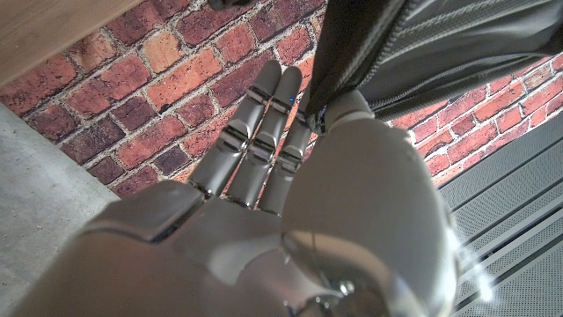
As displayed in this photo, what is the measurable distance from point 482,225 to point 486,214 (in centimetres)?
7.9

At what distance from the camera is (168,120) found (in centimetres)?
51.4

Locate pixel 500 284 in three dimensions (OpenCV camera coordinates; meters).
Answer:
(1.164, 0.596, 1.057)

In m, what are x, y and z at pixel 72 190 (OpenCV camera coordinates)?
(-0.571, 0.062, 0.524)

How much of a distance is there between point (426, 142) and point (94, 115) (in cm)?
96.6

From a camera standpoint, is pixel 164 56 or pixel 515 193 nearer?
pixel 164 56

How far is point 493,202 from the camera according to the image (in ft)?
4.03

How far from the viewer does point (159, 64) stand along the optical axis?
467 millimetres

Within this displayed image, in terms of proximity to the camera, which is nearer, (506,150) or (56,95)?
(56,95)

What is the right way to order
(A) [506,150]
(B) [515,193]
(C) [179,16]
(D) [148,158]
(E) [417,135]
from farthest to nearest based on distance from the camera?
(A) [506,150] → (B) [515,193] → (E) [417,135] → (D) [148,158] → (C) [179,16]

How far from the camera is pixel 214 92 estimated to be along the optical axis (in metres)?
0.51

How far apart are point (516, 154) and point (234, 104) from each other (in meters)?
1.91

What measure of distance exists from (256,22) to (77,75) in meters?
0.42

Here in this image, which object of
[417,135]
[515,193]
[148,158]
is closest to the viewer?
[148,158]

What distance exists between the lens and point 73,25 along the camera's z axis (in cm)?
36.0

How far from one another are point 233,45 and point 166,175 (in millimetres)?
379

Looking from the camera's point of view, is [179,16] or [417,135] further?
[417,135]

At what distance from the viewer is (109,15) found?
390 mm

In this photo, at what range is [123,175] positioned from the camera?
0.54 meters

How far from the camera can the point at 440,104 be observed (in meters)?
0.63

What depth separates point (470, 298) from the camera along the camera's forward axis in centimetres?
106.2

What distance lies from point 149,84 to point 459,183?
1813 mm

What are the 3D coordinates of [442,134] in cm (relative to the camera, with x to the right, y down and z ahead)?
(53.5, -9.8, 66.6)
